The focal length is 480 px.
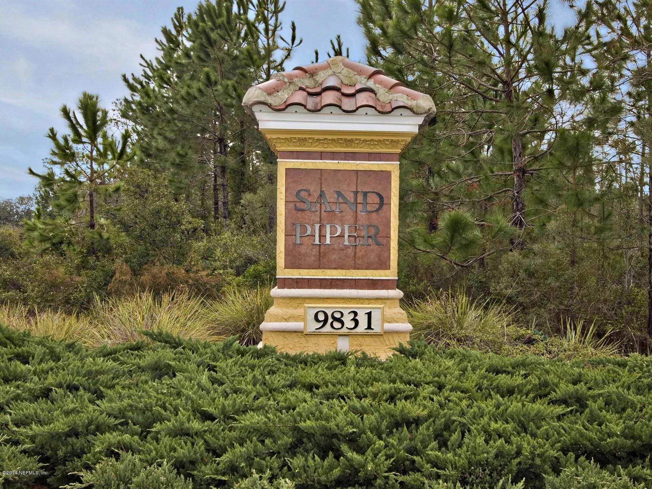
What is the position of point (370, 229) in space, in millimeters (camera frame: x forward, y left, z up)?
(4738, -439, 150)

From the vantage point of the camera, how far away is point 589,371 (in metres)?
3.29

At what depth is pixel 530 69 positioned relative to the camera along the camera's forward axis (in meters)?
7.38

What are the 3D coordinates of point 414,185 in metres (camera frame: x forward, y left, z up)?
(9.02, -1.66, 1.11)

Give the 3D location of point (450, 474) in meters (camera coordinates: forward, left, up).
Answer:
(2.13, -0.55, -1.02)

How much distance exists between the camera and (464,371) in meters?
3.39

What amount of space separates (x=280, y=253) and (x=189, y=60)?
53.1ft

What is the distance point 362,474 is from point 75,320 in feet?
18.2

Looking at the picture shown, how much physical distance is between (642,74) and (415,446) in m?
7.26

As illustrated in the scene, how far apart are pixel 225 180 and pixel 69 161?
885cm

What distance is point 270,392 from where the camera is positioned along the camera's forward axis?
305 cm

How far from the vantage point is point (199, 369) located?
3.31 metres

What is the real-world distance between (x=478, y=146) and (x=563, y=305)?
3.41 metres

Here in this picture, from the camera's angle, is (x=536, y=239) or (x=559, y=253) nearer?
(x=559, y=253)

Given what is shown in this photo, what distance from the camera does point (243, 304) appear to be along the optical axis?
22.7 ft

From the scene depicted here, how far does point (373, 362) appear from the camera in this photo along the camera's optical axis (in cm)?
360

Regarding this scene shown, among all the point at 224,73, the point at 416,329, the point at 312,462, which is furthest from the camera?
the point at 224,73

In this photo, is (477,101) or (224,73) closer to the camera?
(477,101)

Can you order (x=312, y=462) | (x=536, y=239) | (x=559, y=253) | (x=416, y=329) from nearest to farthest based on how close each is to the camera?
(x=312, y=462) < (x=416, y=329) < (x=559, y=253) < (x=536, y=239)

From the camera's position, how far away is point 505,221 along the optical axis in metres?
7.42

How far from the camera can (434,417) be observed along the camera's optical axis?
262cm

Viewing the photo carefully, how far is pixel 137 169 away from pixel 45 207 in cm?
2231

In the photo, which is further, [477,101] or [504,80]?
[477,101]
